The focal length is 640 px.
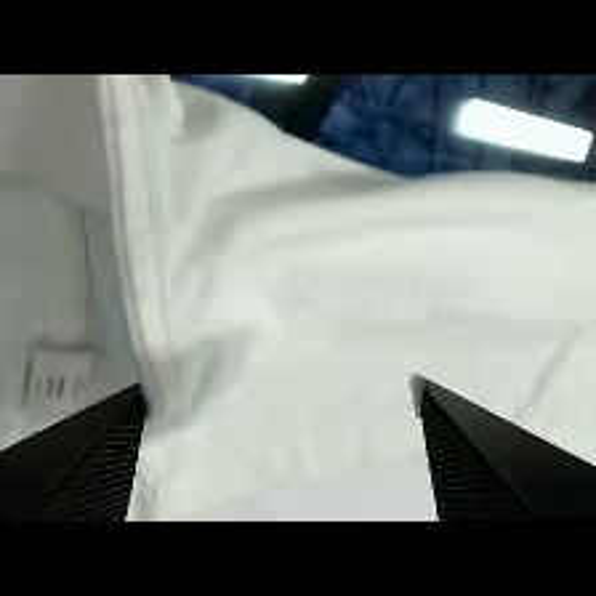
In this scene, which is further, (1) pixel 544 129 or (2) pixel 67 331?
(1) pixel 544 129

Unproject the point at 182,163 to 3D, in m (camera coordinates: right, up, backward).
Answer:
(-0.035, 0.054, -0.236)

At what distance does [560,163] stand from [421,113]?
0.107 metres

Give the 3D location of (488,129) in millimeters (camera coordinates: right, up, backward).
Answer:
(102, 87, -309)

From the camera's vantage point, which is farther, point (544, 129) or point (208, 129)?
point (544, 129)

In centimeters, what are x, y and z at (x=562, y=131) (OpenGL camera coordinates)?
(14.9, 9.3, -33.5)

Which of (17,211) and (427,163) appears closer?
(17,211)

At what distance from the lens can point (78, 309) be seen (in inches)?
9.22

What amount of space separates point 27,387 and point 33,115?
9.8cm

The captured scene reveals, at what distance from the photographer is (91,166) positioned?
21.5 cm

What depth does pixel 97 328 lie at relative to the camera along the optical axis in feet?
0.790

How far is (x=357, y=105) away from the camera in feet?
0.867

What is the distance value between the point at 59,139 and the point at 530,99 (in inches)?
9.01

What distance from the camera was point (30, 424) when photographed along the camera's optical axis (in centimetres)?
24.2

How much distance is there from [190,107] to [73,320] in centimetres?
8.9

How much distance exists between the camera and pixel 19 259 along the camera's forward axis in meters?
0.216

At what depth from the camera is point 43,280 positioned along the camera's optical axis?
0.733ft

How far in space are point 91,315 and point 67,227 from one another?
3.5 centimetres

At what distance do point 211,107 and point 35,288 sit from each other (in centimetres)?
9.1

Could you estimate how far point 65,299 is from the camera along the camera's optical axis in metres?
0.230

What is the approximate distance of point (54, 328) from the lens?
23.2 cm
